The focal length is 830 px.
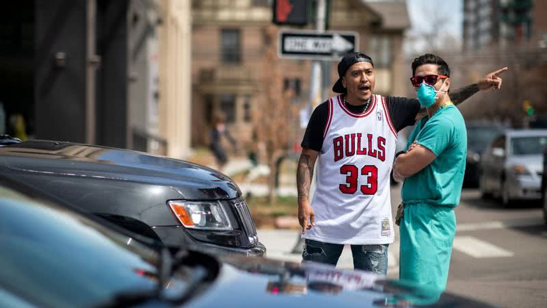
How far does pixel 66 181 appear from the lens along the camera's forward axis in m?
5.14

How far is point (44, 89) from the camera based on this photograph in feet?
48.3

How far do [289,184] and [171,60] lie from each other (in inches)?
326

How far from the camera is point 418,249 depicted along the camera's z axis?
480 cm

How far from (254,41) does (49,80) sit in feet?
109

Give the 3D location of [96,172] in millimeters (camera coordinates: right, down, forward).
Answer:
(-1112, 114, 5195)

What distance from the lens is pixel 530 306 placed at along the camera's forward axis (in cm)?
735

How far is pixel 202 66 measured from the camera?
47062 mm

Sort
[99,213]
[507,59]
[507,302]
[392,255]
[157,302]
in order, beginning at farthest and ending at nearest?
[507,59] > [392,255] > [507,302] > [99,213] > [157,302]

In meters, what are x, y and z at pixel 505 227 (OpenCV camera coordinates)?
(3.86, 1.22, 13.73)

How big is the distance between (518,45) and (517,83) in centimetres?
467

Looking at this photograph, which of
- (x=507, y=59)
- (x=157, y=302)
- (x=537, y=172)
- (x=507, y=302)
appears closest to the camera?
(x=157, y=302)

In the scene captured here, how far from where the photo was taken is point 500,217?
1520cm

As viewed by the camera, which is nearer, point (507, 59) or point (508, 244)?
point (508, 244)

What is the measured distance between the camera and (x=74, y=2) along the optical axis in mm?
14617

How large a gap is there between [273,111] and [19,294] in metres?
14.3

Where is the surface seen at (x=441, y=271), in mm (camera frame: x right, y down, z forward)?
(979, 684, 4812)

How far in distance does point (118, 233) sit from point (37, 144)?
262 cm

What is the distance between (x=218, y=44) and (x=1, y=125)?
1311 inches

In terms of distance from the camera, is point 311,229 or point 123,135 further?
point 123,135

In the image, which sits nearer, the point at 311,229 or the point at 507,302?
the point at 311,229

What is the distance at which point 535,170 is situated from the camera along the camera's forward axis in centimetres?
1625

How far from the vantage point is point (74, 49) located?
48.4 ft
